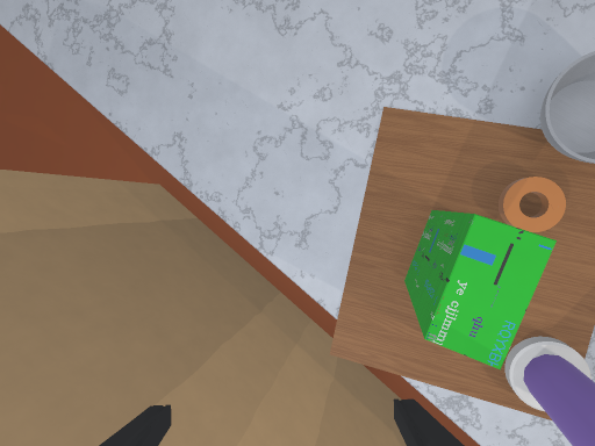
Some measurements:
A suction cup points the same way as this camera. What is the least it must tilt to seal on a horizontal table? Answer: 13 degrees
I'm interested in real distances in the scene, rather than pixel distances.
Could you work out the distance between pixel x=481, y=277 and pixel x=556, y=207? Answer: 0.248 m
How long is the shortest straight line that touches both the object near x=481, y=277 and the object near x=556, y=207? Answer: 0.032 m
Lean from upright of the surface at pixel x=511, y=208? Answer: 90 degrees
